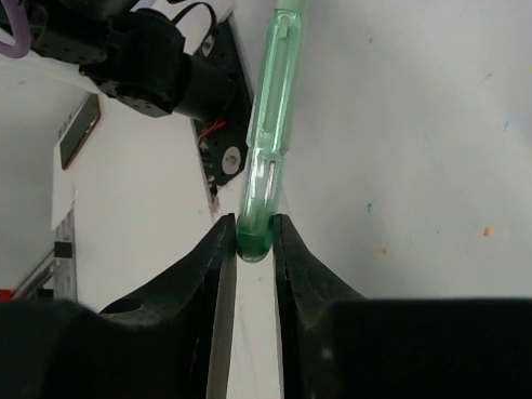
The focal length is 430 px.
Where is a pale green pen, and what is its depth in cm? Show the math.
Pixel: (270, 123)
Endpoints: (255, 98), (291, 104)
Size in the image = sqrt((291 - 255)^2 + (104 - 98)^2) = 36 px
Real size: about 1.2 cm
Depth = focal length * real size / size in the image = 430 * 1.2 / 36 = 14.3 cm
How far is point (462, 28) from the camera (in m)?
0.28
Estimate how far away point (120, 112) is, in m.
0.71
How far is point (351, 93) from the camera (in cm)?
34.6
